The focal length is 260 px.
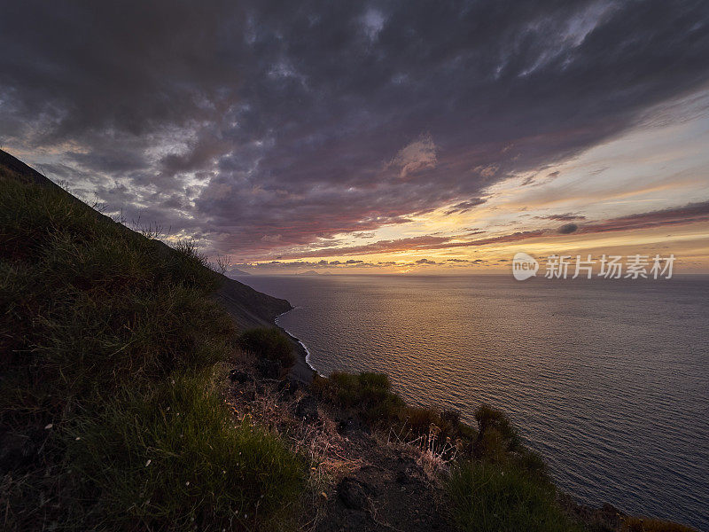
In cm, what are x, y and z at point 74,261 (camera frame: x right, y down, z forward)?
(-596, -10, 546)

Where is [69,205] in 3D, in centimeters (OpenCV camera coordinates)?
(-718, -153, 646)

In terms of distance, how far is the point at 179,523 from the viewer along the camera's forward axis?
10.3 feet

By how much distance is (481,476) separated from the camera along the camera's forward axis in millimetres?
4676

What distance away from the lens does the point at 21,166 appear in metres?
31.8

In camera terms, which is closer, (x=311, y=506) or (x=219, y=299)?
(x=311, y=506)

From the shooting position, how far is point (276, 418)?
6418 millimetres

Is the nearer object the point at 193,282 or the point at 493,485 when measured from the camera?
the point at 493,485

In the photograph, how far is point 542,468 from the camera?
16203mm

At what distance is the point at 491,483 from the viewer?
4.59 meters

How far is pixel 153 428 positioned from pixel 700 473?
37721 millimetres

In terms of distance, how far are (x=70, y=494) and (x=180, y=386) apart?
1.57 metres

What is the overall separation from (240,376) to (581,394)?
41.8 m

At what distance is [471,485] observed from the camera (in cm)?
458

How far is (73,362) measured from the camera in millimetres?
4355

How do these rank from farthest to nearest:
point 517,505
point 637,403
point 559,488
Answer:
point 637,403 > point 559,488 > point 517,505

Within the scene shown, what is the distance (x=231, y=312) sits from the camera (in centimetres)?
4812

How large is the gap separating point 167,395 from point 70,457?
3.92ft

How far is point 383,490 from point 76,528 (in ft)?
16.0

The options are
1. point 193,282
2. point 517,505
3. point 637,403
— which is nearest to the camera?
point 517,505

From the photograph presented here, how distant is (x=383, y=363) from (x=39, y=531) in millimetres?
41591

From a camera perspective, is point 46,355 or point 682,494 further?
point 682,494

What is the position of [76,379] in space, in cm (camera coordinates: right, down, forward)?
(-464, 190, 428)
